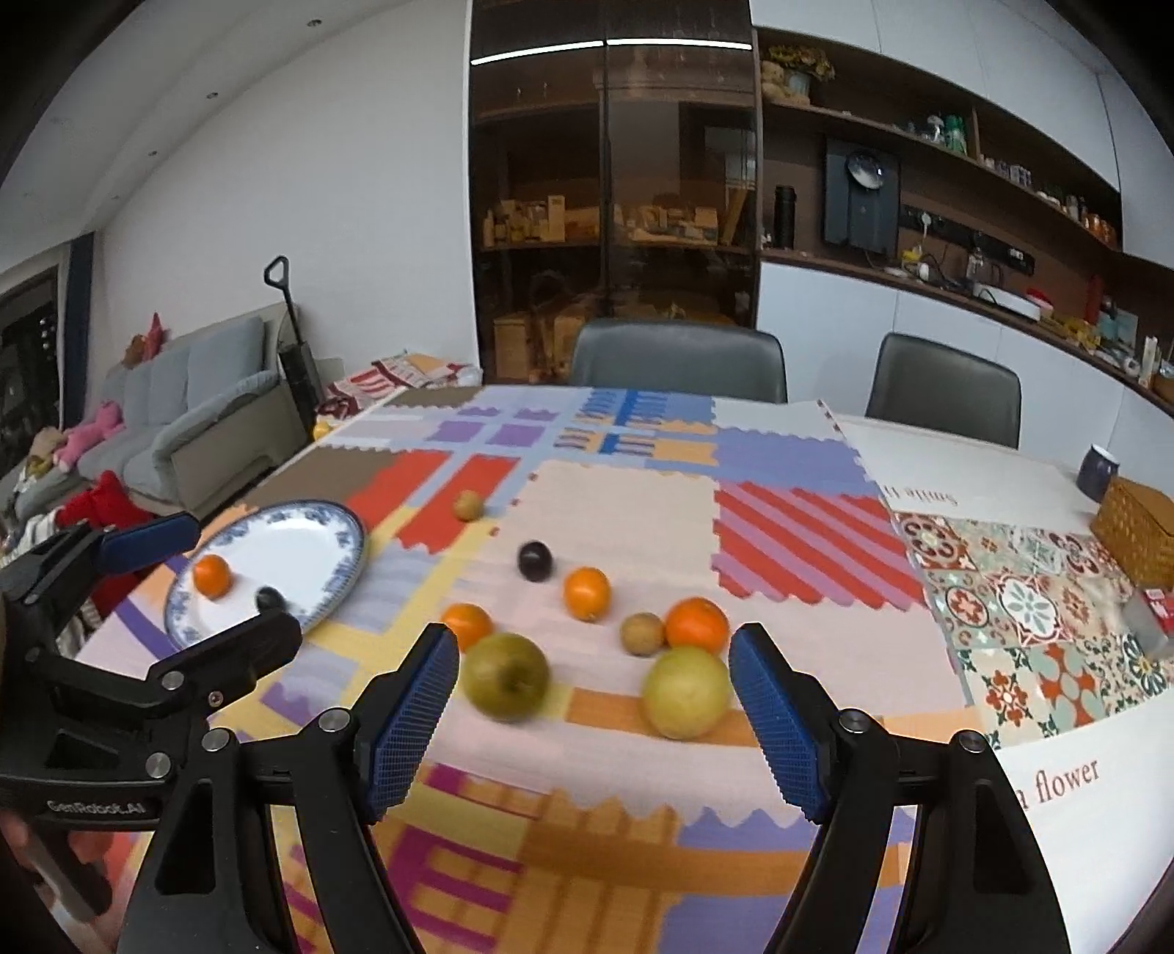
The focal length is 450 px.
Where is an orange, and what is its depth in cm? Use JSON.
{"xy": [585, 588], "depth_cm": 28.9}
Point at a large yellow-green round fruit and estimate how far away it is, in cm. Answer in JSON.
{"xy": [687, 684], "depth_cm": 20.5}
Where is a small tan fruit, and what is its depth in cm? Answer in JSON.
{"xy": [642, 634], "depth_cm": 26.3}
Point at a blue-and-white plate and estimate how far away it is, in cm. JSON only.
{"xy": [303, 548], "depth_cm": 35.4}
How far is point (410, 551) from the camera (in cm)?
36.1
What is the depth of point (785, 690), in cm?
8.3
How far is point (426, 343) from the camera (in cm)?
169.6
